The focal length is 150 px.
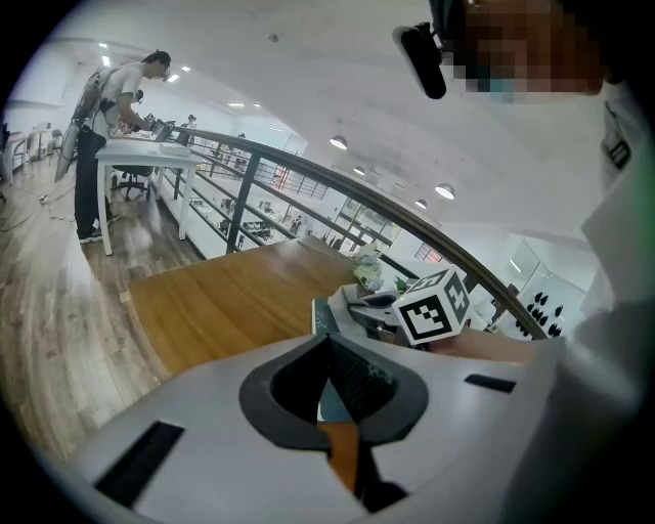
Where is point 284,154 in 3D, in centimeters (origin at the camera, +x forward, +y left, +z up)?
(74.3, 22.7, 58.4)

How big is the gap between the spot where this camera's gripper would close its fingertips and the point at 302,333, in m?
0.15

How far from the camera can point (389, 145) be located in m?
3.70

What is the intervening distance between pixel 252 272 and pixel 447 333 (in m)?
0.33

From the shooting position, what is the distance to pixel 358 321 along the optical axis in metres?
0.27

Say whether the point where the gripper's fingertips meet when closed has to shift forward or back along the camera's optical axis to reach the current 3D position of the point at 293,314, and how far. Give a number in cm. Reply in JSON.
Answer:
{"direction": "forward", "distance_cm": 14.8}

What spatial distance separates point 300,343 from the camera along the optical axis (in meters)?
0.09

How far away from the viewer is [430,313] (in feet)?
0.51

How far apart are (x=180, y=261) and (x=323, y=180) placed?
131.5 centimetres

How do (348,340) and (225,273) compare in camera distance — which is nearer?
(348,340)

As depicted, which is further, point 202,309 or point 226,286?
point 226,286

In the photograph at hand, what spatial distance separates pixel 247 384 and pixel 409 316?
186 millimetres

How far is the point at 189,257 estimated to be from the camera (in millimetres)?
1115

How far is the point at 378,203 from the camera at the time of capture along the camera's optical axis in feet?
2.09

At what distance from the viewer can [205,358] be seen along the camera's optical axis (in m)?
0.13

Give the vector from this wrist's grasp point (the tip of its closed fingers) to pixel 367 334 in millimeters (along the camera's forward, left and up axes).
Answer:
(154, -71, -84)

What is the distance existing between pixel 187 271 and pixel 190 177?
1319 mm

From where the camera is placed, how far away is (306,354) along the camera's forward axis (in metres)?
0.08

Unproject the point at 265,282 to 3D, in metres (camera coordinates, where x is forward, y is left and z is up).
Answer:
(0.291, 0.117, -0.045)

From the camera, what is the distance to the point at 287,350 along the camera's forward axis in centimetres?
8.1

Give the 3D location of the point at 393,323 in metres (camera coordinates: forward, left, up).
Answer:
(0.201, -0.097, -0.092)

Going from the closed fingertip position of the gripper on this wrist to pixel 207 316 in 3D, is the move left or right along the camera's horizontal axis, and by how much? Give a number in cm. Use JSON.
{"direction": "left", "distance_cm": 17.0}

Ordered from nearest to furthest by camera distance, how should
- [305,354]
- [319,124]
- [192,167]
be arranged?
[305,354]
[192,167]
[319,124]

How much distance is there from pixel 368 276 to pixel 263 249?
1.004 ft

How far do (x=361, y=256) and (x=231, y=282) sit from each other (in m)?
0.36

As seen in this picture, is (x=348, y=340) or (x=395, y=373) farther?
(x=348, y=340)

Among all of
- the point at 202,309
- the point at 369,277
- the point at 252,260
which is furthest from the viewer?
the point at 369,277
